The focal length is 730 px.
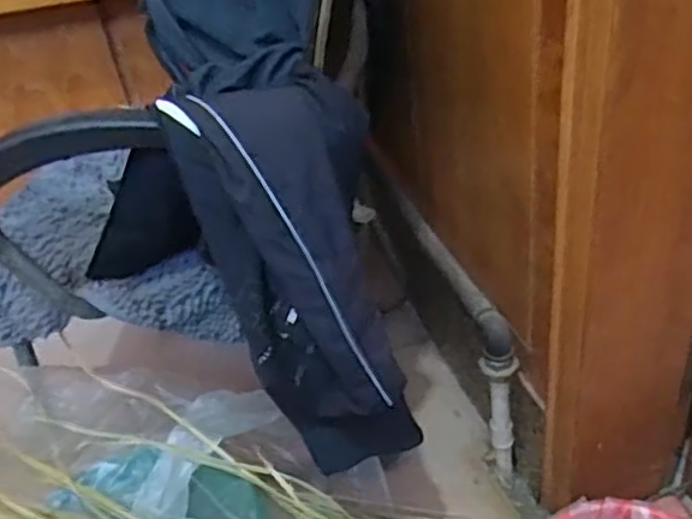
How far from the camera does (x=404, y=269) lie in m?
1.43

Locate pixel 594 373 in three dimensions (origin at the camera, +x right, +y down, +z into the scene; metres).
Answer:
(0.285, 0.130, 0.804)

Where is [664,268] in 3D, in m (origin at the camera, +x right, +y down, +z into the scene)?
(0.354, 0.010, 0.773)

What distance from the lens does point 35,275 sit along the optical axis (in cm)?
84.0

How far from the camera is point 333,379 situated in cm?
82.2

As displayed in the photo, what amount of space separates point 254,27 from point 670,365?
2.657 feet

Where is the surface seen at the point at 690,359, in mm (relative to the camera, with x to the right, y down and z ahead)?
(447, 130, 895)

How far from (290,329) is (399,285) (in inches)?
26.37

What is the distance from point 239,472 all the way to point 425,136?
60.2 centimetres

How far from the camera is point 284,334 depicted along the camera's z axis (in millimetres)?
793

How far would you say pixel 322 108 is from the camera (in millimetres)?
746

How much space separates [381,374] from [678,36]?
0.45m

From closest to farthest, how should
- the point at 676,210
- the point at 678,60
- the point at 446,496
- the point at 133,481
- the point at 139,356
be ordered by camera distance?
the point at 678,60, the point at 676,210, the point at 133,481, the point at 446,496, the point at 139,356

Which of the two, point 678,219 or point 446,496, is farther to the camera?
point 446,496

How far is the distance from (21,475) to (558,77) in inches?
30.32

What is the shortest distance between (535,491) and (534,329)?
0.28m

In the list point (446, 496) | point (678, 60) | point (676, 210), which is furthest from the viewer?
point (446, 496)

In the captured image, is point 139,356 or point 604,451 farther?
point 139,356

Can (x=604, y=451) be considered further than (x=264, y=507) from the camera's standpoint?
Yes

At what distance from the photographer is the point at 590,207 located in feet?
2.29

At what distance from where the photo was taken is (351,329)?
770 millimetres

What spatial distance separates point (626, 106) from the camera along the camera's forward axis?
645 millimetres

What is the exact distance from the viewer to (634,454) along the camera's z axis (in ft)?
3.12
